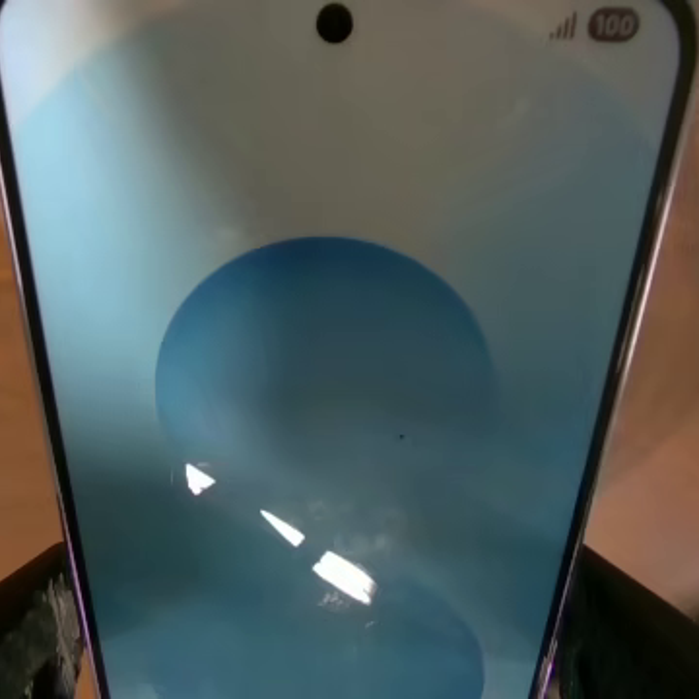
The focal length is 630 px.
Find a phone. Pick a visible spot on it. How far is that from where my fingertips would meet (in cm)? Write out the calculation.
Where the fingertips would meet: at (317, 574), depth ≈ 9.5 cm
Phone: at (332, 191), depth ≈ 6.7 cm
Ahead = object depth − fingertip depth = 6.7 − 9.5 = -2.8 cm
Right of the fingertips ≈ 0.2 cm
Down from the fingertips ≈ -5.1 cm
Total distance = √(ahead² + right² + down²) = √((-2.8)² + 0.2² + (-5.1)²) = 5.8 cm
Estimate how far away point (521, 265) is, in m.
0.070
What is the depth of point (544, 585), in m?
0.089
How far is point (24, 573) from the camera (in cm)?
7.9
